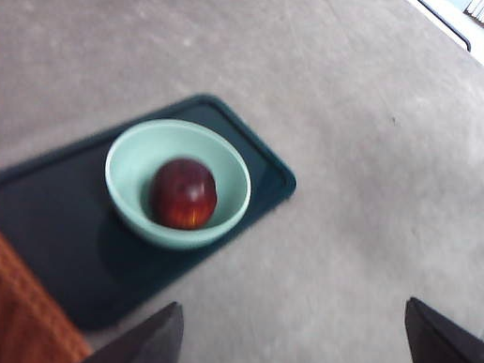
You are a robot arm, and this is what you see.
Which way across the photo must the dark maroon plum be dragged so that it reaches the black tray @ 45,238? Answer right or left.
Left

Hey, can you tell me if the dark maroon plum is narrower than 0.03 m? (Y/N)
N

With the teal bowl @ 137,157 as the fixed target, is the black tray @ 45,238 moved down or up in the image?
Up

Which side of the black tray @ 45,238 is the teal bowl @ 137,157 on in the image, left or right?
Right

